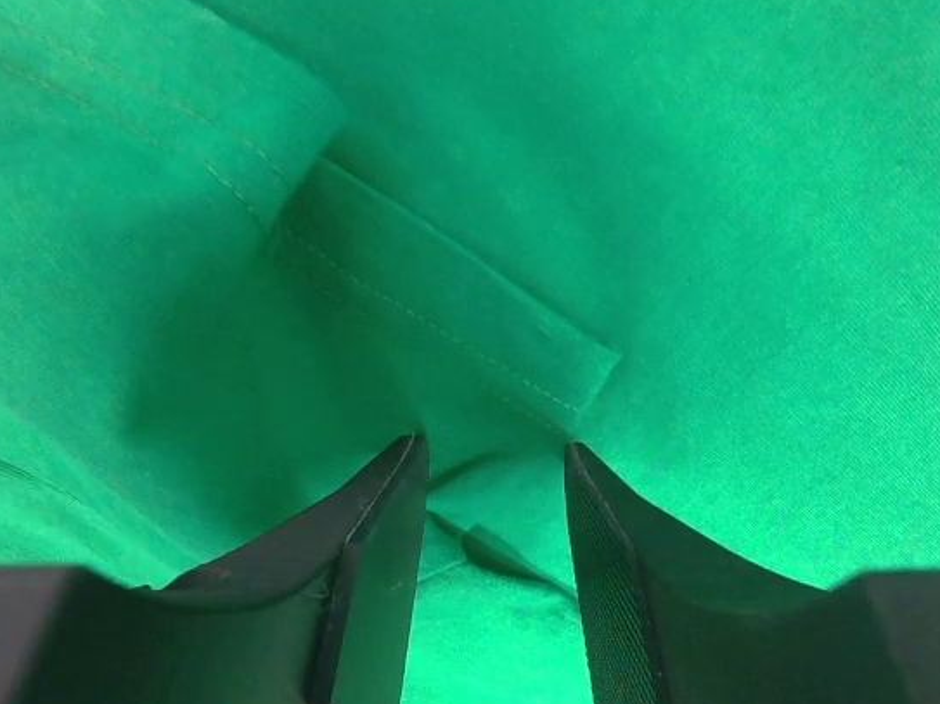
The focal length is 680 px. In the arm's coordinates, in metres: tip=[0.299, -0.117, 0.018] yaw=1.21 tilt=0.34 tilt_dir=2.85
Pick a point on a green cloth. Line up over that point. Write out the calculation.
Green cloth: pixel (710, 220)
Spot straight below the gripper: (489, 444)
Error right in the image: about 0.040 m
Error up in the image: about 0.053 m
Image right, in the arm's axes = (cos(yaw), sin(yaw)) = (cos(1.21), sin(1.21)) = (0.353, 0.936)
Image up, in the arm's axes = (-sin(yaw), cos(yaw)) = (-0.936, 0.353)
Move = error right * image right + error up * image up = 0.040 * (0.353, 0.936) + 0.053 * (-0.936, 0.353) = (-0.035, 0.056) m
Target = tip + move = (0.299, -0.117) + (-0.035, 0.056) = (0.264, -0.061) m
Length of the move = sqrt((-0.035)^2 + 0.056^2) = 0.066 m
Already lined up (within 0.02 m)? 0.066 >= 0.02, so no
